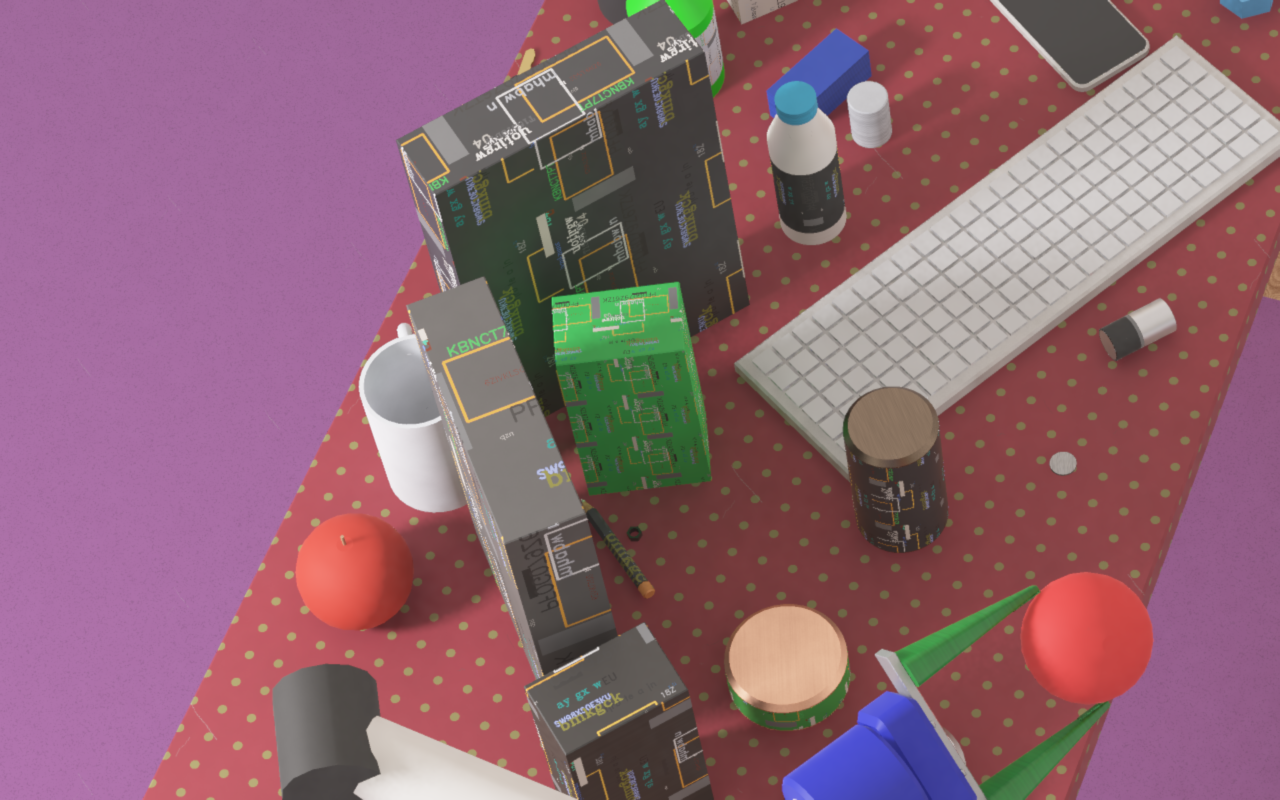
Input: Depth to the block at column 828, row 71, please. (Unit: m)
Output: 2.94 metres
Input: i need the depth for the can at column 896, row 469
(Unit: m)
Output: 2.64 metres
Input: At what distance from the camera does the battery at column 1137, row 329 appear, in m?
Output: 2.79 metres
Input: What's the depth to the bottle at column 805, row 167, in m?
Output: 2.81 metres
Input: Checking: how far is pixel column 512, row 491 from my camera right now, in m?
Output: 2.46 metres
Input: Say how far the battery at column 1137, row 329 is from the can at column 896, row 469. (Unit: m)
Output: 0.25 metres
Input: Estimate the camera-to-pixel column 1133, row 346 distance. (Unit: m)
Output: 2.79 metres
